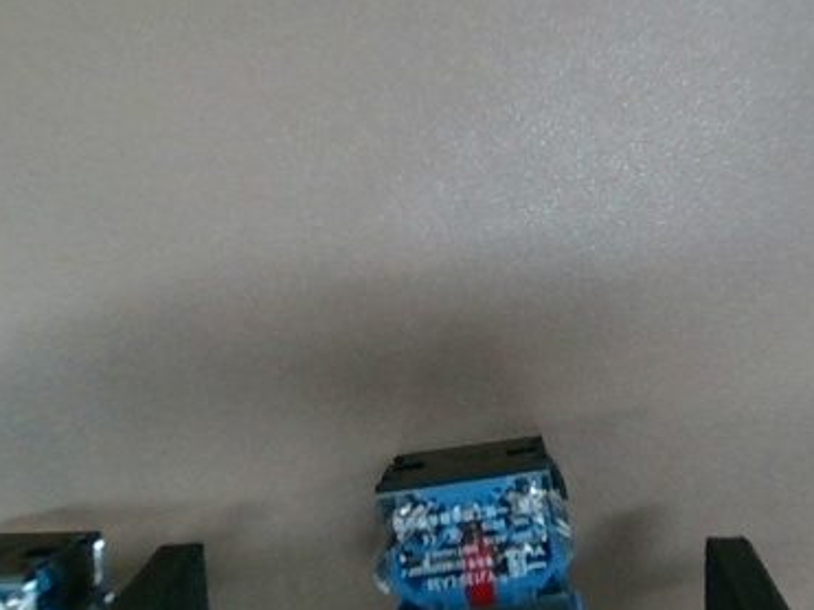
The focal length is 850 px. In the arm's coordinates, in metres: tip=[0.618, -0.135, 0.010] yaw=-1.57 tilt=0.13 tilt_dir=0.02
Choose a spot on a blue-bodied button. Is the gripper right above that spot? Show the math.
Blue-bodied button: at (477, 565)
Where the gripper would land: (456, 556)
Error right in the picture ≈ 0.004 m
Error up in the picture ≈ 0.000 m
Picture right, in the arm's axes = (cos(yaw), sin(yaw)) = (cos(-1.57), sin(-1.57)) = (0.001, -1.000)
Picture up, in the arm's axes = (-sin(yaw), cos(yaw)) = (1.000, 0.001)
Move = error right × picture right + error up × picture up = 0.004 × (0.001, -1.000) + 0.000 × (1.000, 0.001) = (0.000, -0.004) m
Goal = tip + move = (0.618, -0.135) + (0.000, -0.004) = (0.618, -0.139) m
Length of the move = √(0.000² + (-0.004)²) = 0.004 m
Lined up (within 0.02 m)? 0.004 < 0.02, so yes
